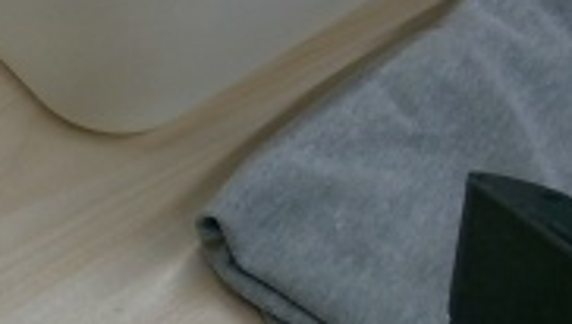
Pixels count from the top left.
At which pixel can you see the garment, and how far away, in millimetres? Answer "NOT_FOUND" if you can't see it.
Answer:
(561, 146), 248 millimetres
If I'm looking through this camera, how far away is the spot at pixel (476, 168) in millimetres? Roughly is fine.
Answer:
229 millimetres
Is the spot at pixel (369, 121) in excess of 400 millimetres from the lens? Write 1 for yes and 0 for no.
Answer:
0
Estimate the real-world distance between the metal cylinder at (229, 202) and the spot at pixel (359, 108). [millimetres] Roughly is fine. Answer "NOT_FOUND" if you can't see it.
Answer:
NOT_FOUND
